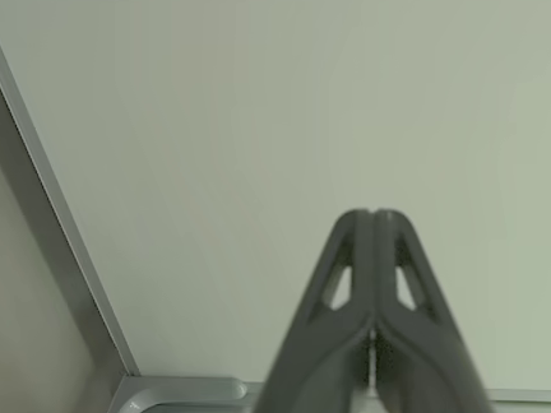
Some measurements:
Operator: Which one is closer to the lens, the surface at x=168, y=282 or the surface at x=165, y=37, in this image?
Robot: It's the surface at x=165, y=37.
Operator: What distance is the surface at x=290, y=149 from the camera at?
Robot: 66.2 cm, roughly.
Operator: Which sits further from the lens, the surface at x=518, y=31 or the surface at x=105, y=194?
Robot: The surface at x=105, y=194 is farther.
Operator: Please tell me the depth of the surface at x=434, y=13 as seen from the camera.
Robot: Maybe 54.2 cm.
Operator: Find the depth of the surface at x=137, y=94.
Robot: Looks like 66.0 cm.
